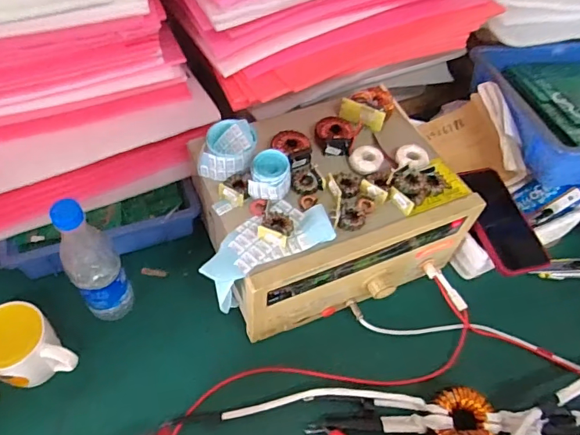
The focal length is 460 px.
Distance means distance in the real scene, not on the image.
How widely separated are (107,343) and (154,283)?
10.8 centimetres

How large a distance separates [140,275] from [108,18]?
14.45 inches

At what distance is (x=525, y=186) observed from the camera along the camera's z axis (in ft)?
2.512

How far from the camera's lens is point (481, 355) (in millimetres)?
642

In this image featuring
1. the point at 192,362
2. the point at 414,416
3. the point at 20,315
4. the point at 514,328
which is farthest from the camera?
the point at 514,328

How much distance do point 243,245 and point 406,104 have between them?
1.945ft

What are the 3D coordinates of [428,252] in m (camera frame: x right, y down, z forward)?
(0.191, 0.048, 0.663)

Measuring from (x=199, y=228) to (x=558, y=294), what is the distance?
56.6cm

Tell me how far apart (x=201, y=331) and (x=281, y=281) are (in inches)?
8.20

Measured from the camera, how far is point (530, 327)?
0.749 meters

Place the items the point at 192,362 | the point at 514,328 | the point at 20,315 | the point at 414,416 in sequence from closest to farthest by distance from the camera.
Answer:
the point at 20,315
the point at 414,416
the point at 192,362
the point at 514,328

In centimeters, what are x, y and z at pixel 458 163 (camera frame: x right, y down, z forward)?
(27.3, -8.9, 77.6)

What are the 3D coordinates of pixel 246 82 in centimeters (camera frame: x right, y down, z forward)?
(-6.2, -19.0, 63.5)

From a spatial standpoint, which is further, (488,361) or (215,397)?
(488,361)

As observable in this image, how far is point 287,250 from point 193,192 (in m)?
0.233

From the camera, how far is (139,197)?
71.3 centimetres

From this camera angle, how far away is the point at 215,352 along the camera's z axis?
64.9 centimetres

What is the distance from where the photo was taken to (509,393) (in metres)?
0.626

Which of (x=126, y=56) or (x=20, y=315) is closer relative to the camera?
(x=20, y=315)

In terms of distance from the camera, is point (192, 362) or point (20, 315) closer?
point (20, 315)

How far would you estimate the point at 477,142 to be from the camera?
2.495 feet

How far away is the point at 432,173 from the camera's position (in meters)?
0.603

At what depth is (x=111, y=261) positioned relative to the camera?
563 mm
